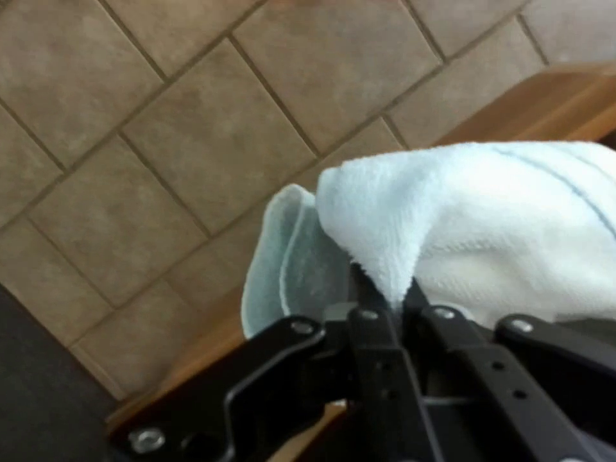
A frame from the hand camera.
In the comparison between point (x=419, y=328) and point (x=157, y=282), the closer to the camera is point (x=419, y=328).
As for point (x=386, y=383) and point (x=58, y=188), the farther away is point (x=58, y=188).
Point (x=29, y=79) is at a depth of 98.7cm.
